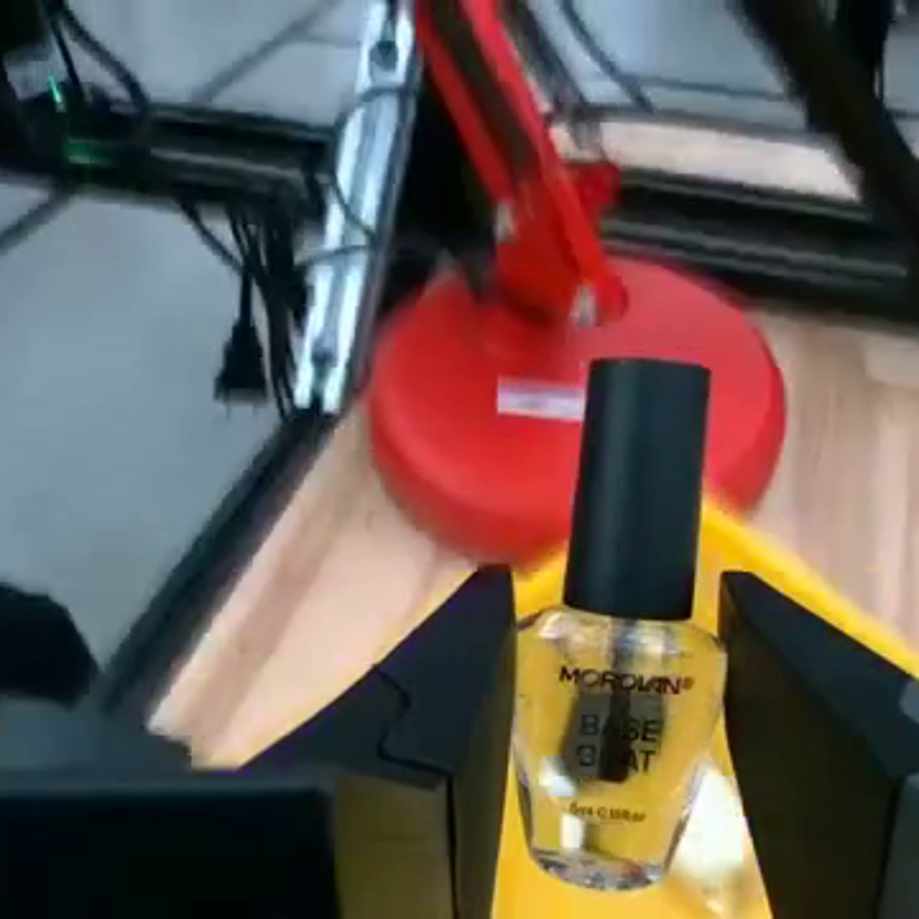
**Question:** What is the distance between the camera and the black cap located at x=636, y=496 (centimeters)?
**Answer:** Somewhere near 8.8 centimeters.

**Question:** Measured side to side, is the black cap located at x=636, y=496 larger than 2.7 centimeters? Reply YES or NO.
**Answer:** NO

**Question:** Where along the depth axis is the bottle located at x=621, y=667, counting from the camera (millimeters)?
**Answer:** The bottle located at x=621, y=667 sits about 82 millimeters away.

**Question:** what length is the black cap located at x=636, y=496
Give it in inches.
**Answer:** About 1.1 inches.

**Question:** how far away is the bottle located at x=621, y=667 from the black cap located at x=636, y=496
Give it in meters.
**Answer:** 0.018 meters or so.

